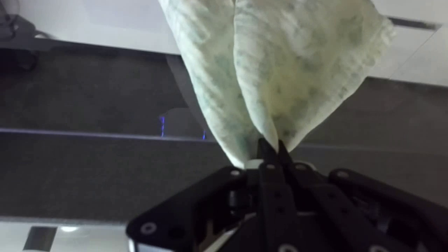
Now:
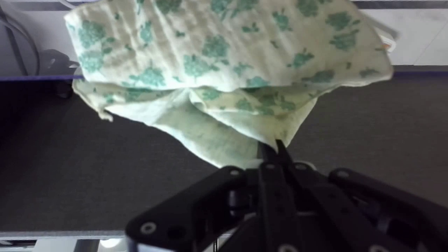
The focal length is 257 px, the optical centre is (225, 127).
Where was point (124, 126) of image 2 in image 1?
[93, 109]
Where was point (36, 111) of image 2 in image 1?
out of view
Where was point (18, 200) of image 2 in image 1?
out of view
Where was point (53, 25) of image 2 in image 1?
out of view
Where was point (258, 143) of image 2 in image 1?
moved
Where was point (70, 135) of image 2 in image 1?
[32, 112]
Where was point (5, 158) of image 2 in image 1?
out of view
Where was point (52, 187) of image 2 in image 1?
[7, 168]
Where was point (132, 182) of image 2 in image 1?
[98, 169]
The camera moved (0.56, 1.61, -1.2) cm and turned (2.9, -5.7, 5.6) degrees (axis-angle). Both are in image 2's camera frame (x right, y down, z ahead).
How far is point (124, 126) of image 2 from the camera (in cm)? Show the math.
Match in image 1: (93, 109)
Lens distortion: small
Corrected for the turn = (93, 109) rotated by (-2.9, 5.7, -5.6) degrees = (123, 134)
Disparity in y = 134 - 126 = 8 px, too small to triangulate
Depth ≈ 60.0 cm
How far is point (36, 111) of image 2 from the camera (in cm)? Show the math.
Match in image 1: out of view, so can't triangulate
Depth ≈ 62.3 cm
